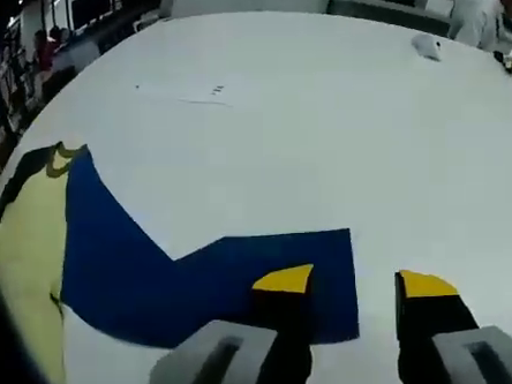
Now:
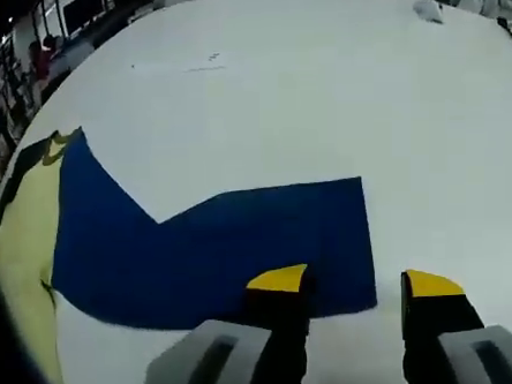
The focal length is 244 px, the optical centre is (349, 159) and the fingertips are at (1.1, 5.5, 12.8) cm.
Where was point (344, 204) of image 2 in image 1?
[335, 251]
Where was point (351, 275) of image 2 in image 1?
[339, 311]
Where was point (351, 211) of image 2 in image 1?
[340, 257]
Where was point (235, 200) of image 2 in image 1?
[238, 245]
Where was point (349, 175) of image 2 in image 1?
[340, 226]
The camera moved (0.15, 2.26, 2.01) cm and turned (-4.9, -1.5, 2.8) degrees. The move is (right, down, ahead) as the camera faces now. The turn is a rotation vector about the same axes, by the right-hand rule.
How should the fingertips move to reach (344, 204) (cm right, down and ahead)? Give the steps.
In image 1: (335, 251)
Lens distortion: too large to triangulate
Depth by eye ≈ 15.6 cm
Right of the camera = (x - centre x) × depth / focal length = (344 - 349) × 15.6 / 244 = -0.3 cm
Down from the camera = (y - centre y) × depth / focal length = (204 - 159) × 15.6 / 244 = 2.9 cm
Offset = (right, down, depth) - fingertips = (-0.3, 2.9, 15.6) - (1.1, 5.5, 12.8) = (-1.4, -2.6, 2.8) cm
Would the fingertips close on that exact spot? no
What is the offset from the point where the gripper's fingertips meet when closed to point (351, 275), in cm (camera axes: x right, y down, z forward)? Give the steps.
In image 1: (339, 311)
Lens distortion: too large to triangulate
Depth by eye ≈ 12.8 cm
Right of the camera ≈ 0.1 cm
Down from the camera ≈ 6.6 cm
Offset = (right, down, depth) - fingertips = (0.1, 6.6, 12.8) - (1.1, 5.5, 12.8) = (-1.0, 1.1, 0.0) cm
Would the fingertips close on that exact spot? maybe
